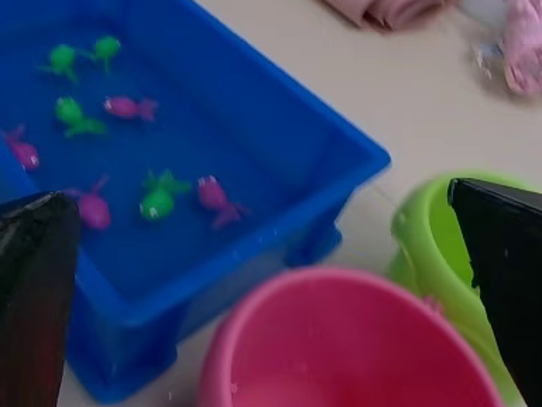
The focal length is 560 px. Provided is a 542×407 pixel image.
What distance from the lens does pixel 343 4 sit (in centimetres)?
60.2

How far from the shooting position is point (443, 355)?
0.758 feet

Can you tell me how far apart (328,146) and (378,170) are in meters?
0.052

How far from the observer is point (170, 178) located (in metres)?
0.344

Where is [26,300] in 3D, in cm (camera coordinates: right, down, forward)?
(-3.1, 1.2, 6.9)

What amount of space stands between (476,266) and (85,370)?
214 mm

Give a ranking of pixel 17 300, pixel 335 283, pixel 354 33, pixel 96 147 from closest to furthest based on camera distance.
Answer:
pixel 17 300, pixel 335 283, pixel 96 147, pixel 354 33

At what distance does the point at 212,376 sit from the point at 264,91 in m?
0.217

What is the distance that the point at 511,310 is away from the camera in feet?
0.279

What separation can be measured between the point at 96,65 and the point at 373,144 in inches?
8.43

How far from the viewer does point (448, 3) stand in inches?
26.93

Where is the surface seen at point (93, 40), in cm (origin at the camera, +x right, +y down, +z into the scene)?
(-13.8, -12.7, 41.2)

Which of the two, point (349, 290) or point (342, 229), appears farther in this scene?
point (342, 229)

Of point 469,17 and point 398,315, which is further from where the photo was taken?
point 469,17

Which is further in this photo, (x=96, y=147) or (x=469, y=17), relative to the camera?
(x=469, y=17)

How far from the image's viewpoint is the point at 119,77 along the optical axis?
399 mm

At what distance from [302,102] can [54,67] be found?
0.597 ft

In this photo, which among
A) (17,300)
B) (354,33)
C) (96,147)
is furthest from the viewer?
(354,33)

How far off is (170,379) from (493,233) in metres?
0.216

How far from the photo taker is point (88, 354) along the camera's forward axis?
252 mm

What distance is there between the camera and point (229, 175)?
36.1 cm

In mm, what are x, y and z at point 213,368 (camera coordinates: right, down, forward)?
(-20, 57, 197)

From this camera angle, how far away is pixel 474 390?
222 millimetres
